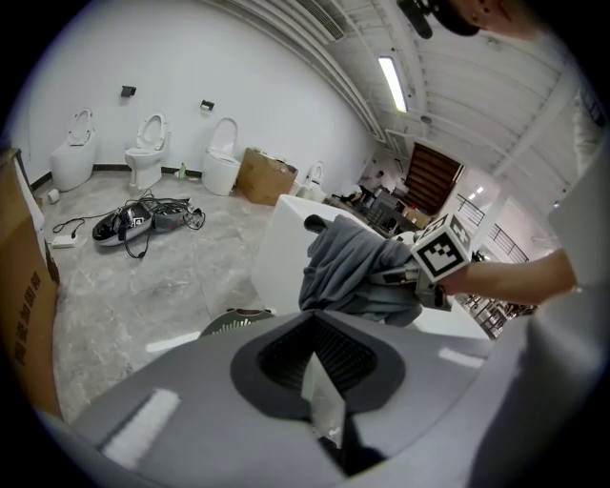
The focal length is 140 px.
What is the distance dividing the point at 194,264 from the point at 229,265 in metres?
0.217

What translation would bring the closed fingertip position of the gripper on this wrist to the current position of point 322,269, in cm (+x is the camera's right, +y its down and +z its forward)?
(2.0, -0.2, 16.4)

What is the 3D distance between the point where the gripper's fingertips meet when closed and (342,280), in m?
0.155

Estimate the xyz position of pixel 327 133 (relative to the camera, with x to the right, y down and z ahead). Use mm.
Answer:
(418, -2359, 2667)

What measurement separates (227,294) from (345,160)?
4.069 meters

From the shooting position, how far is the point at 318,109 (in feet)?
7.098

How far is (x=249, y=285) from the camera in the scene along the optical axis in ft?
2.725

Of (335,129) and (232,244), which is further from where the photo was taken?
(335,129)

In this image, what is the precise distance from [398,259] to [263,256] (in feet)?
2.148

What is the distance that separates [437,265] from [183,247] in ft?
3.887

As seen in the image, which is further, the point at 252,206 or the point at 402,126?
the point at 402,126

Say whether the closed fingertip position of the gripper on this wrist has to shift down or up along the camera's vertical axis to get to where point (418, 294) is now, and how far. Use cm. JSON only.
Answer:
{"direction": "down", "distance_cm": 4.3}

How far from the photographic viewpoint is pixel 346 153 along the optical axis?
3.395m

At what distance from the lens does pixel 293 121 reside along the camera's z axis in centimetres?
209.4

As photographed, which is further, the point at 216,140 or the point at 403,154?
the point at 403,154

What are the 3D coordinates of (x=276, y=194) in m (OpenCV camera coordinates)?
(-0.458, -0.702, 2.029)

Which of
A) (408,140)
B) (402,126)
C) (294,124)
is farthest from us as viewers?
(408,140)

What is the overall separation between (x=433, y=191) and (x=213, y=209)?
5.189 meters

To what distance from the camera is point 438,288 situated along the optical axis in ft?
0.623

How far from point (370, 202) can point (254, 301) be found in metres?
4.660

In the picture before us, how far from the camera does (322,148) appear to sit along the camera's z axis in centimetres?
285.0

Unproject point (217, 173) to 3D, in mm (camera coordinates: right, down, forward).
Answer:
(-1096, -835, 1481)

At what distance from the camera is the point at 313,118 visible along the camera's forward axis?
224.7 centimetres

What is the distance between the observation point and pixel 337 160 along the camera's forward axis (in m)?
3.377

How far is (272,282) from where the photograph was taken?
700 millimetres

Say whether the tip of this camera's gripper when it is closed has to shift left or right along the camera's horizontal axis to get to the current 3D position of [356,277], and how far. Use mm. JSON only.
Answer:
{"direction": "right", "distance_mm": 79}

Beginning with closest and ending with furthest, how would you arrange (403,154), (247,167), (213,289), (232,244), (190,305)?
(190,305)
(213,289)
(232,244)
(247,167)
(403,154)
